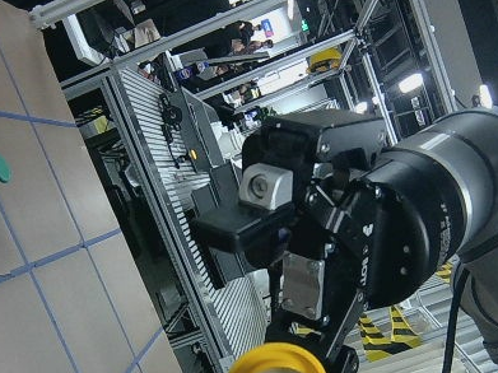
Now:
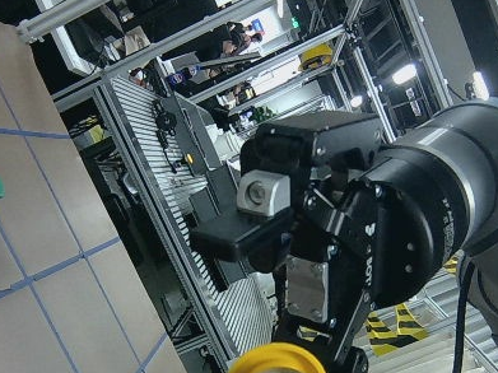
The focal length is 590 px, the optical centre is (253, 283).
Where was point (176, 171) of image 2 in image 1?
[179, 166]
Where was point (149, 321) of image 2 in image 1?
[146, 315]
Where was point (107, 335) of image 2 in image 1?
[104, 326]
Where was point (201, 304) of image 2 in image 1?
[197, 301]
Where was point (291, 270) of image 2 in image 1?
moved
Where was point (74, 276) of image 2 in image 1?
[74, 265]
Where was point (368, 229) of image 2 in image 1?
moved
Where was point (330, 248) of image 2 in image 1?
moved
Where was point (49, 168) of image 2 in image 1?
[54, 156]
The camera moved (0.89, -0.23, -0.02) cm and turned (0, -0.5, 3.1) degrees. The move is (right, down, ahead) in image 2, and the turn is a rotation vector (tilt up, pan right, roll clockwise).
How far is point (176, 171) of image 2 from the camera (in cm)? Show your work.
Same point in image 1: (179, 166)
Lens distortion: small
Without the rotation = (179, 166) rotated by (0, 0.5, -3.1) degrees = (178, 170)
Disparity in x = 178 - 176 = 2 px, too small to triangulate
Depth by eye ≈ 222.7 cm
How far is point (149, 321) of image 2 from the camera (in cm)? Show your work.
Same point in image 1: (146, 315)
Lens distortion: small
Without the rotation = (146, 315) rotated by (0, 0.5, -3.1) degrees = (153, 321)
Disparity in x = 153 - 149 = 4 px, too small to triangulate
Depth by eye ≈ 128.3 cm
